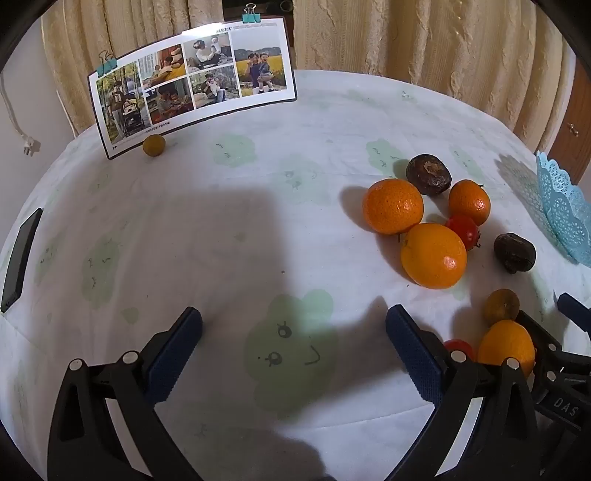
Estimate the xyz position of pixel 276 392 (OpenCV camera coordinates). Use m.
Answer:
(-0.008, 0.069, 0.090)

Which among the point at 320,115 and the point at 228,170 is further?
the point at 320,115

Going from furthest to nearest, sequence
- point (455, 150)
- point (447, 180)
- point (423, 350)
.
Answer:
1. point (455, 150)
2. point (447, 180)
3. point (423, 350)

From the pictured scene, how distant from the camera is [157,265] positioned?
0.430 ft

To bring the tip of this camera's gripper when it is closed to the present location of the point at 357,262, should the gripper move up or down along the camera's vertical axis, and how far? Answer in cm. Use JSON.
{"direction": "up", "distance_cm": 2.4}

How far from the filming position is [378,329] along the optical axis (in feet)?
0.349

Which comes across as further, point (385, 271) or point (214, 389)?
point (385, 271)

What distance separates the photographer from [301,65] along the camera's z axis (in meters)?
0.476

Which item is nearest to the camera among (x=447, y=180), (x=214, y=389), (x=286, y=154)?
(x=214, y=389)

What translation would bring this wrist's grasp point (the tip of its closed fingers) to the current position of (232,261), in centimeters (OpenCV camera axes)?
(-3.6, -2.5, 0.1)

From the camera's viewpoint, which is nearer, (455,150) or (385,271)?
(385,271)

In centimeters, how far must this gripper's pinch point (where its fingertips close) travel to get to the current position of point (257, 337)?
3.2

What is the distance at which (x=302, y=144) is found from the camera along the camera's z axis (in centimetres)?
20.8

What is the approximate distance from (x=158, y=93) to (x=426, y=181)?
328 millimetres

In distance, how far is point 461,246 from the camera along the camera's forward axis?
10.2 cm

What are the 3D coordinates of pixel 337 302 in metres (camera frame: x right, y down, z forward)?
(0.024, 0.030, 0.116)

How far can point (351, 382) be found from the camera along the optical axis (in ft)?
0.300

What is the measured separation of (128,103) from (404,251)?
354mm

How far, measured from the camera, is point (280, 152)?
19.9 centimetres

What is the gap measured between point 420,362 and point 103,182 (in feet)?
1.085

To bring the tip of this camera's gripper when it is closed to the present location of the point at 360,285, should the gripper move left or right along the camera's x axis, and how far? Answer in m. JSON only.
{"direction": "right", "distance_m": 0.038}

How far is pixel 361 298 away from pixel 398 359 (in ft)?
0.129

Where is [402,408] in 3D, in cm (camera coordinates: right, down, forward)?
(5.4, 8.1, 8.1)

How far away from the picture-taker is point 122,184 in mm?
189

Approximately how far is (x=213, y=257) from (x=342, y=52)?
634mm

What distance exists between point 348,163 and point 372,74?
475 mm

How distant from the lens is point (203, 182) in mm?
178
